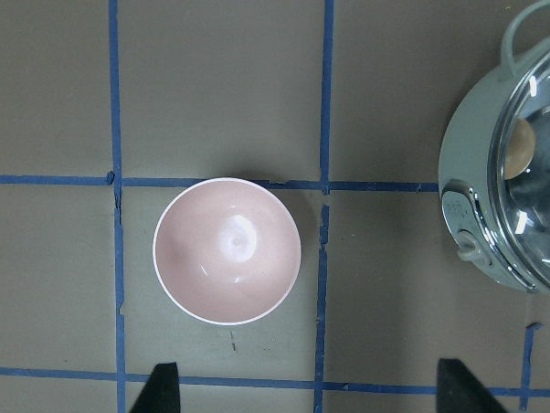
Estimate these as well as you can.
Is the pot @ x=500, y=168 right of the gripper or left of it?
Right, I think.
How far should the end effector advance along its axis to be level with the pot @ x=500, y=168, in millimetres?
Still 195 millimeters.
Do the fingers need to come up or go down in the wrist cam's view to aim at the pot @ x=500, y=168?
Head up to aim at the pot @ x=500, y=168.
